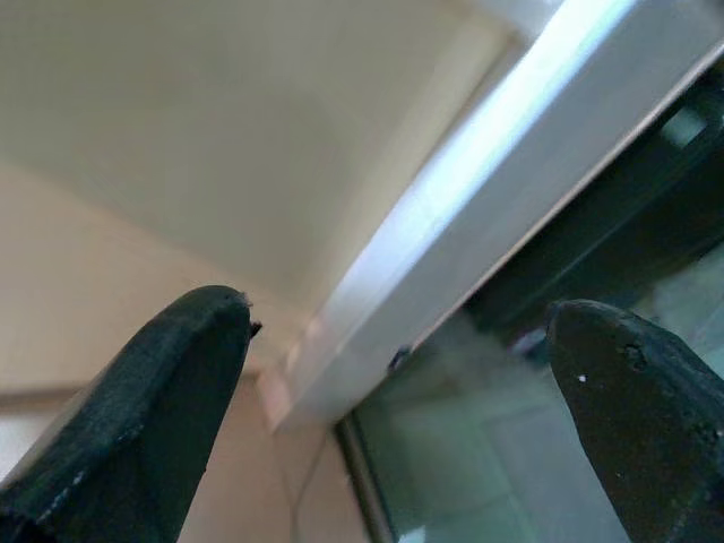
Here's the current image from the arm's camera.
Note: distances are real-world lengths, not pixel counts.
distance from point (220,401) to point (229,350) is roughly 1 cm
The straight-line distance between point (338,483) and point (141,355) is 86 cm.
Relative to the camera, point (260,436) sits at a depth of 83 cm.
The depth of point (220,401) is 9 cm.
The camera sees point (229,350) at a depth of 9 cm.
